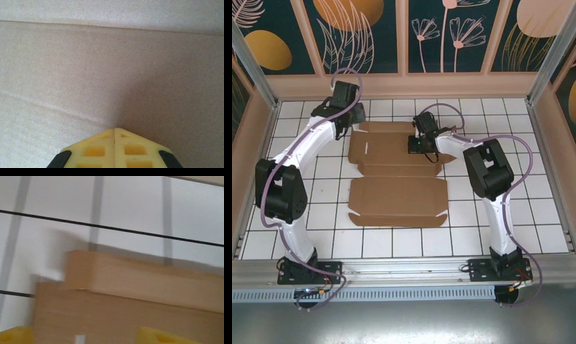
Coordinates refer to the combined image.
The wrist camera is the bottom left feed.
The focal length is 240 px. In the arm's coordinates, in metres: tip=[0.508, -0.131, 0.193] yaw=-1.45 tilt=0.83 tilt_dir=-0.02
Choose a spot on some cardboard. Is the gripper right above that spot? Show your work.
Cardboard: pixel (130, 310)
Going straight down, the gripper lands at: (58, 339)
Error right in the image ≈ 0.084 m
Error up in the image ≈ 0.032 m
Image right, in the arm's axes = (cos(yaw), sin(yaw)) = (cos(-1.45), sin(-1.45)) = (0.121, -0.993)
Image up, in the arm's axes = (-sin(yaw), cos(yaw)) = (0.993, 0.121)
Move = error right × image right + error up × image up = 0.084 × (0.121, -0.993) + 0.032 × (0.993, 0.121) = (0.042, -0.080) m
Target = tip + move = (0.508, -0.131) + (0.042, -0.080) = (0.550, -0.211) m
Distance to move = √(0.042² + (-0.080)²) = 0.090 m
Lined up (within 0.02 m)? 0.090 ≥ 0.02, so no
